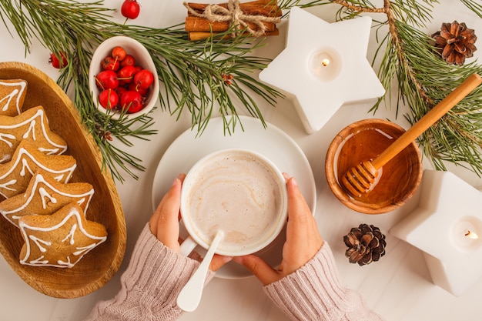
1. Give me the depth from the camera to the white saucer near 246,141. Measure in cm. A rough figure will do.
58 cm
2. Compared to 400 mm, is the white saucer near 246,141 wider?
nope
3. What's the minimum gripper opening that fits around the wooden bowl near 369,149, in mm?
90 mm
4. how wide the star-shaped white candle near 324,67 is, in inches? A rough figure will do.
4 in
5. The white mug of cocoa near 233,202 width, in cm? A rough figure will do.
10 cm
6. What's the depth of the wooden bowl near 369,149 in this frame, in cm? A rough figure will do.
59 cm
